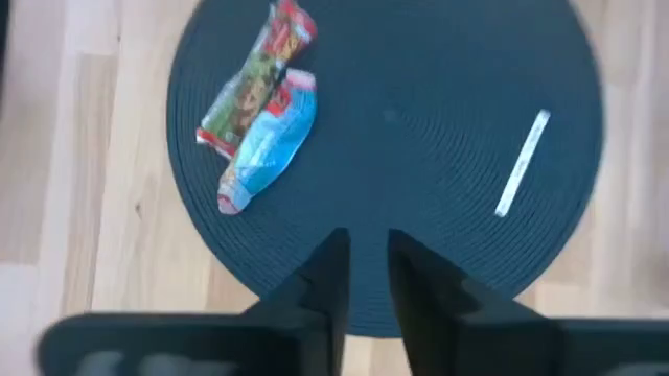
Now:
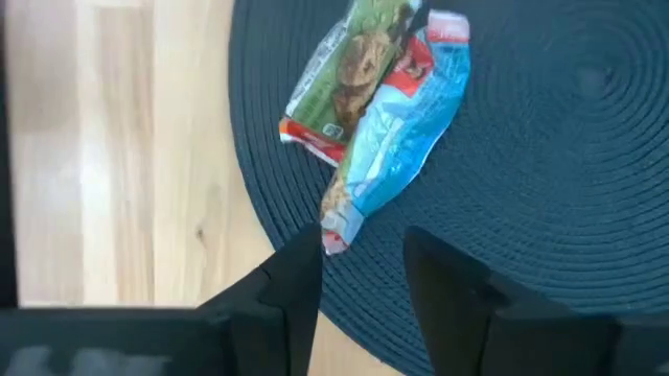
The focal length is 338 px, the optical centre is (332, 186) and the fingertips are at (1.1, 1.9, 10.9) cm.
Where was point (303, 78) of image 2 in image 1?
[214, 104]
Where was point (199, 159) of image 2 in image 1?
[141, 155]
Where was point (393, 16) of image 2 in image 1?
[266, 71]
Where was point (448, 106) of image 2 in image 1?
[303, 125]
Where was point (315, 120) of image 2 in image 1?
[219, 130]
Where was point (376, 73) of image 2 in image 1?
[258, 103]
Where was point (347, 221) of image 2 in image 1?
[236, 192]
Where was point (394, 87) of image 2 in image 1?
[269, 111]
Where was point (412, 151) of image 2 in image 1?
[281, 152]
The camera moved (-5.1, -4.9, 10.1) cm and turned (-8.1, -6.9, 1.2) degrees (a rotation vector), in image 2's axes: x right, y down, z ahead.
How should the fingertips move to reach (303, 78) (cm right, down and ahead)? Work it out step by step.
In image 1: (214, 104)
Lens distortion: small
Corrected for the turn = (214, 104) rotated by (8.1, 6.9, -1.2) degrees = (252, 57)
Disparity in x = 252 − 303 = -51 px
Pixels from centre = 252 − 332 = -80 px
Depth = (focal length × move right − pixels from centre × move ahead) / disparity = (338 × (-5.1) − (-80) × 10.1) / (-51) = (-1723.8 − (-808)) / (-51) = -915.8 / (-51) = 18.0 cm
Right of the camera = (x − centre x) × depth / focal length = (303 − 332) × 18.0 / 338 = -1.5 cm
Down from the camera = (y − centre y) × depth / focal length = (78 − 186) × 18.0 / 338 = -5.8 cm
Offset = (right, down, depth) − fingertips = (-1.5, -5.8, 18.0) − (1.1, 1.9, 10.9) = (-2.6, -7.7, 7.1) cm
Is that point where the fingertips would close? no
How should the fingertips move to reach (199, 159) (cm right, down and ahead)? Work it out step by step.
In image 1: (141, 155)
Lens distortion: small
Corrected for the turn = (141, 155) rotated by (8.1, 6.9, -1.2) degrees = (187, 113)
Disparity in y = 113 − 159 = -46 px
Pixels from centre = 113 − 186 = -73 px
Depth = (focal length × move down − pixels from centre × move ahead) / disparity = (338 × (-4.9) − (-73) × 10.1) / (-46) = (-1656.2 − (-737.3)) / (-46) = -918.9 / (-46) = 20.0 cm
Right of the camera = (x − centre x) × depth / focal length = (199 − 332) × 20.0 / 338 = -7.9 cm
Down from the camera = (y − centre y) × depth / focal length = (159 − 186) × 20.0 / 338 = -1.6 cm
Offset = (right, down, depth) − fingertips = (-7.9, -1.6, 20.0) − (1.1, 1.9, 10.9) = (-9.0, -3.5, 9.1) cm
Is that point where the fingertips would close? no
